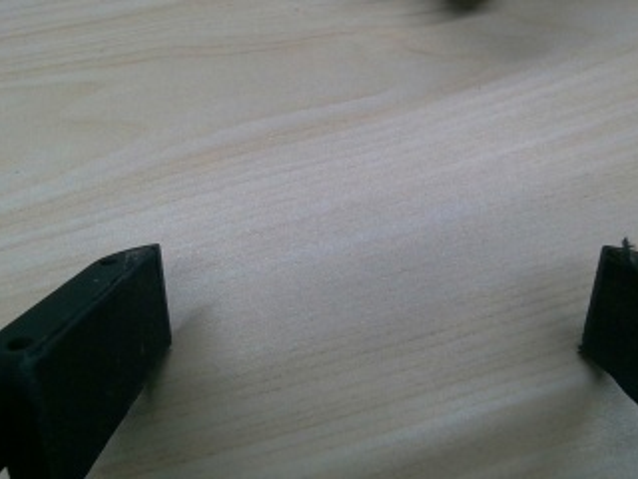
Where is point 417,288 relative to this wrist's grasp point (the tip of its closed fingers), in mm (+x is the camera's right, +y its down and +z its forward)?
(9, 4, -10)

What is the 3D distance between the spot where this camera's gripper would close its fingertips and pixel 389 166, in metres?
0.03

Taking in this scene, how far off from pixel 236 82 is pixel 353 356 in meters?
0.09

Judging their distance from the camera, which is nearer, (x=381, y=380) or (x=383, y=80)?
(x=381, y=380)

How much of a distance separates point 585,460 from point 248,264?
0.08m

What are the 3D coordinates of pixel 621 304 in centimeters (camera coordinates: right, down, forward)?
(5.4, 1.2, 7.5)

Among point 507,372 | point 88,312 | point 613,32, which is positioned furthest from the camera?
point 613,32

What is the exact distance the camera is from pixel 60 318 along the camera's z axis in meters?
0.06

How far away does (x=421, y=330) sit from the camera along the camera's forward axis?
98mm

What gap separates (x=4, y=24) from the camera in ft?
0.51

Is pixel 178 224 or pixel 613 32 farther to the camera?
pixel 613 32

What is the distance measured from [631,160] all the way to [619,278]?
2.35 inches

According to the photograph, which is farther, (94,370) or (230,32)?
(230,32)

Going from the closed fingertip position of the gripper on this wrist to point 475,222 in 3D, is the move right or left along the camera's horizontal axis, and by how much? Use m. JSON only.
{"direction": "right", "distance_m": 0.026}

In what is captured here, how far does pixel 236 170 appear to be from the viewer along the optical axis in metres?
0.12

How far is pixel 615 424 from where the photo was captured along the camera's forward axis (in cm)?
8.7

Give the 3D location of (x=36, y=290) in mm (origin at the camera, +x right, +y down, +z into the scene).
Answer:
(-69, 12, 108)

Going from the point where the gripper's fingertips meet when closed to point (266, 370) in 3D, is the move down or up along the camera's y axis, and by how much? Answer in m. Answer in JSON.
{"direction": "down", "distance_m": 0.021}

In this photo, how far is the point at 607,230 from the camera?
106mm

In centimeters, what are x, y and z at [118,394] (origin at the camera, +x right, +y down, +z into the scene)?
(-3.3, 2.6, 7.3)

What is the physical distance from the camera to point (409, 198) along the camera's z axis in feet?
0.38

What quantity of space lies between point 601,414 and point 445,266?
0.04 meters

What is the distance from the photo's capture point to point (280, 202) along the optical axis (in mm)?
116

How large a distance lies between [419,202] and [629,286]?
0.172 feet

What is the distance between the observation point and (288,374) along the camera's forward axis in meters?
0.10

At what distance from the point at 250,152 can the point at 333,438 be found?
0.08 metres

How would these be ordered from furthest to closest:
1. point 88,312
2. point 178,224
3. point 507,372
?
point 178,224, point 507,372, point 88,312
